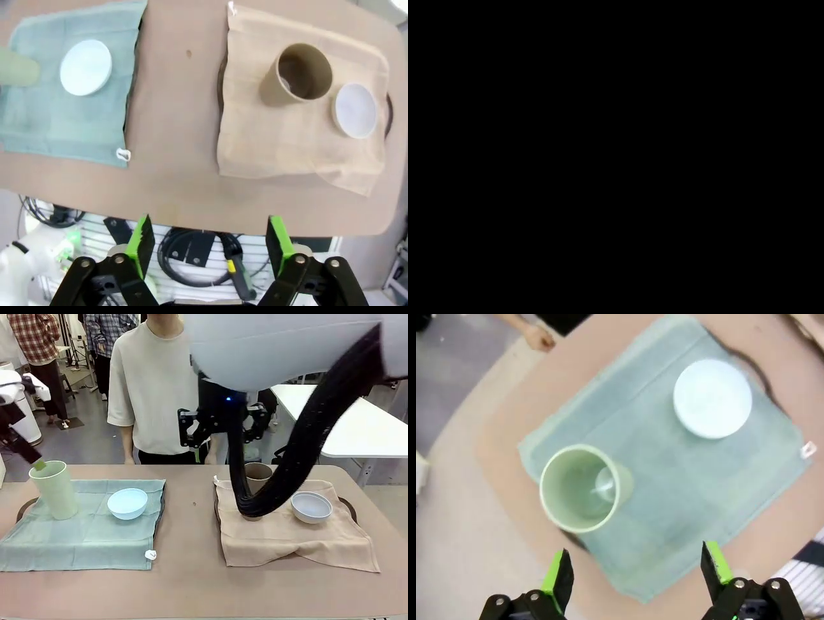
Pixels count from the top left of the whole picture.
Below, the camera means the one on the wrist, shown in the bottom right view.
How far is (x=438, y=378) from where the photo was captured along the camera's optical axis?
1643 mm

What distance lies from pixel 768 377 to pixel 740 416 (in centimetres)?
13.1

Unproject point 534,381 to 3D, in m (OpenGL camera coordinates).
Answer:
(-0.167, 0.168, -0.438)

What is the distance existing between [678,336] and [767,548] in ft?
1.28

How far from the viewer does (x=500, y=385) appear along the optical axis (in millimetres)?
1480

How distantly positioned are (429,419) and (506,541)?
1339 millimetres

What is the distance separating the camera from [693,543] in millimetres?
348

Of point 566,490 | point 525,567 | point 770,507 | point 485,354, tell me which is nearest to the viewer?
point 566,490

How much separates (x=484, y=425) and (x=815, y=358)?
0.69m

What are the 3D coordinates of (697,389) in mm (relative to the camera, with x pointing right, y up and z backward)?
(110, 110, -320)

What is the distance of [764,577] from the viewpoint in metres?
0.34

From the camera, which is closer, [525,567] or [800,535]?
[800,535]

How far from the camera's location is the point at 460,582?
148.7cm

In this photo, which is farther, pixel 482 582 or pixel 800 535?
pixel 482 582

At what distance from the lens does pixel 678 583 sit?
14.72 inches

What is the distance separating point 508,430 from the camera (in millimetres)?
447

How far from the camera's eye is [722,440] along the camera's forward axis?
1.175ft
